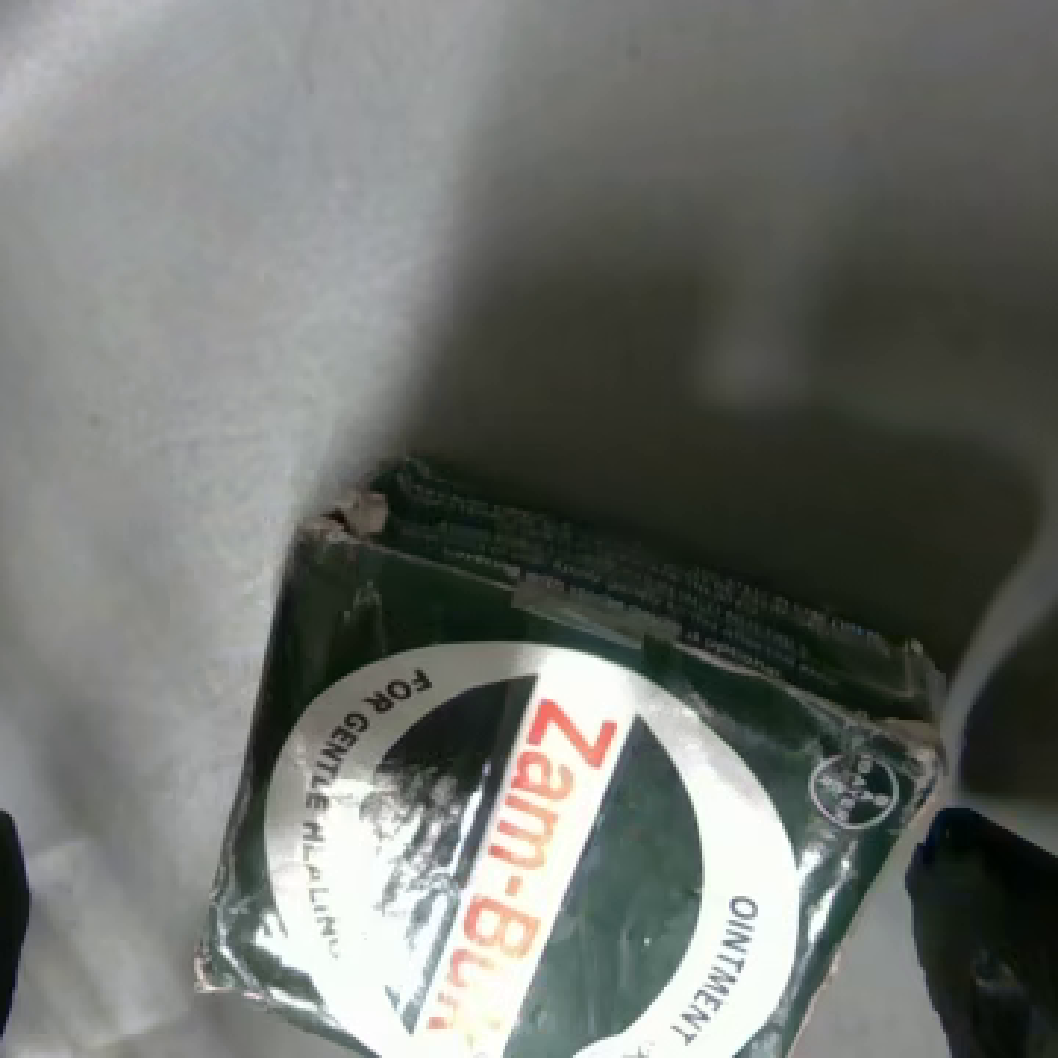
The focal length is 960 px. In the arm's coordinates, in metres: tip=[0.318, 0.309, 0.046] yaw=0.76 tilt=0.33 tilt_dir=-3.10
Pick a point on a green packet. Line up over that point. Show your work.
Green packet: at (574, 809)
Where the gripper would land: (451, 868)
Offset right in the image ≈ 0.012 m
Offset up in the image ≈ 0.008 m
Image right, in the arm's axes = (cos(yaw), sin(yaw)) = (cos(0.76), sin(0.76)) = (0.725, 0.689)
Image up, in the arm's axes = (-sin(yaw), cos(yaw)) = (-0.689, 0.725)
Move = offset right * image right + offset up * image up = 0.012 * (0.725, 0.689) + 0.008 * (-0.689, 0.725) = (0.003, 0.014) m
Goal = tip + move = (0.318, 0.309) + (0.003, 0.014) = (0.321, 0.323) m
Distance to move = sqrt(0.003^2 + 0.014^2) = 0.014 m
Lined up already (within 0.02 m)? 0.014 < 0.02, so yes
